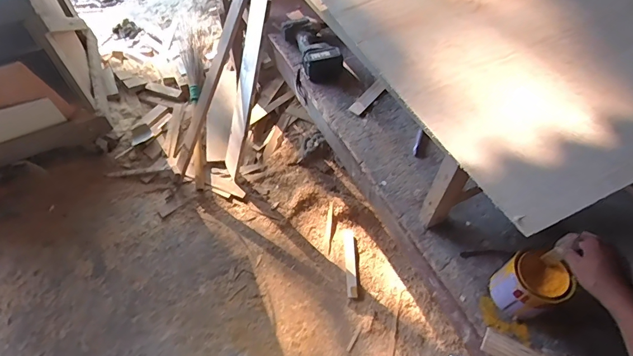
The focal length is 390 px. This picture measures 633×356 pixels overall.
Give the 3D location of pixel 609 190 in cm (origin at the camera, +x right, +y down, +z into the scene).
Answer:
(32.4, 1.4, 42.9)

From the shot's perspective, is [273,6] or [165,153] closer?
[273,6]

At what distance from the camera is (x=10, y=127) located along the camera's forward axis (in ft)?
5.88

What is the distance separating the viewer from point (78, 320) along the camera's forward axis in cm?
159.0

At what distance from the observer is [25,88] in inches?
65.68

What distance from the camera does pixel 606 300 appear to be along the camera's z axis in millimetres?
559

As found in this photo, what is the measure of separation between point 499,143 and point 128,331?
63.60 inches

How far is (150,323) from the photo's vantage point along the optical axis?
158.3 cm

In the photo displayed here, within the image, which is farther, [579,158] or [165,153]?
[165,153]

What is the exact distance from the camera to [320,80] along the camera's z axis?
1.20 meters

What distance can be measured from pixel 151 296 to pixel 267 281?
493 millimetres

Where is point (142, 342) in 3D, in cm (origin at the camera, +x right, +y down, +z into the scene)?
(-69.1, 65.3, 154.4)

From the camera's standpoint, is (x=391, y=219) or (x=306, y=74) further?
(x=306, y=74)

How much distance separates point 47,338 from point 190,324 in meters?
0.58

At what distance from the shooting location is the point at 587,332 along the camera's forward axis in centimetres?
81.7

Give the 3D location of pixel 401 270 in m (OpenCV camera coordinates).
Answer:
(0.365, 0.398, 1.669)

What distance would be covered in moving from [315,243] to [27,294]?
127.1 centimetres

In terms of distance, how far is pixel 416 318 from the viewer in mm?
1563

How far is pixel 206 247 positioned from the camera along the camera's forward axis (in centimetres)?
177.7

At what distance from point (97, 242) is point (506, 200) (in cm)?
188.3

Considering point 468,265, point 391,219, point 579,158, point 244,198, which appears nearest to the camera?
point 579,158

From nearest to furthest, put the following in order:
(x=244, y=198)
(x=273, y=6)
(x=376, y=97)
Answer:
(x=376, y=97), (x=273, y=6), (x=244, y=198)

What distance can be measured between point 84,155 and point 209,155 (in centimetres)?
64.4
